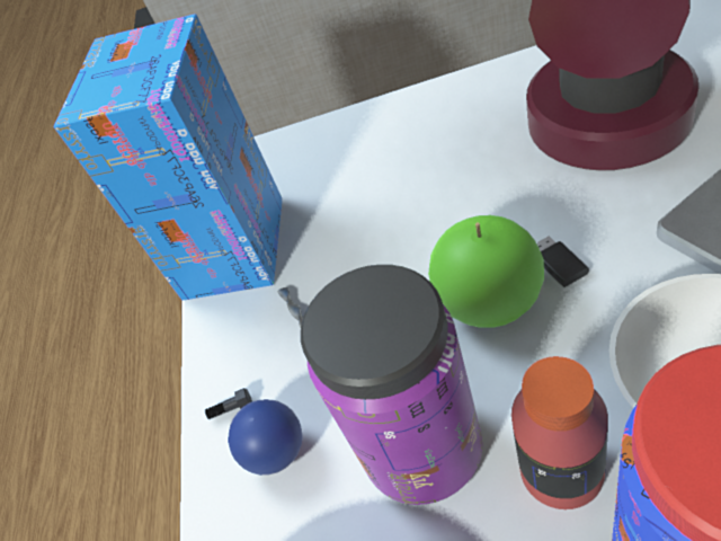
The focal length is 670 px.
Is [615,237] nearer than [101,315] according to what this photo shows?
Yes

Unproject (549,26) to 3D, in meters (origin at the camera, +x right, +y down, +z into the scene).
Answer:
(0.117, -0.152, 0.416)

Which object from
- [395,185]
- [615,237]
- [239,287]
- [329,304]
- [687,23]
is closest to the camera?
[329,304]

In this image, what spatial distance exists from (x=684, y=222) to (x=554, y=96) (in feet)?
0.449

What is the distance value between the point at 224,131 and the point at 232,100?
37 millimetres

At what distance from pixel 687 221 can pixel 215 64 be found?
32.3 centimetres

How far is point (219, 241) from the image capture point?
455 millimetres

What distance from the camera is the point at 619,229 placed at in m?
0.446

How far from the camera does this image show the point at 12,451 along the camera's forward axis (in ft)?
4.170

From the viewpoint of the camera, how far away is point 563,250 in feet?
1.432

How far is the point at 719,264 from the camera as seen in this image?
0.398 metres

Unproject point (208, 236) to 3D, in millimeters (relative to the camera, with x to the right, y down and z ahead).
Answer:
(-102, -23, 450)

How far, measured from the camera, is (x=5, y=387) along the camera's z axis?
54.46 inches

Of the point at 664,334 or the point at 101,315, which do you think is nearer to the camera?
the point at 664,334

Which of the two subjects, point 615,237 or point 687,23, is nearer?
point 615,237

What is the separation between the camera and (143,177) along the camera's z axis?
41.0 cm

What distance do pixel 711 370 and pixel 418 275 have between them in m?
0.124

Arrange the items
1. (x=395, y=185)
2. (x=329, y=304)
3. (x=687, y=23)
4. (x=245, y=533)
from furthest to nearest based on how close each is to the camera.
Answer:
1. (x=687, y=23)
2. (x=395, y=185)
3. (x=245, y=533)
4. (x=329, y=304)

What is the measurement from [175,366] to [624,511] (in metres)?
1.173

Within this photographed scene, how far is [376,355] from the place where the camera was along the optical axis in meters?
0.273

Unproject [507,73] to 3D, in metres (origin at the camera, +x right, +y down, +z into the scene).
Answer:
(0.128, -0.172, 0.584)

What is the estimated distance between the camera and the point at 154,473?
3.812 feet

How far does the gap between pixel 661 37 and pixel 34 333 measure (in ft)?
4.657
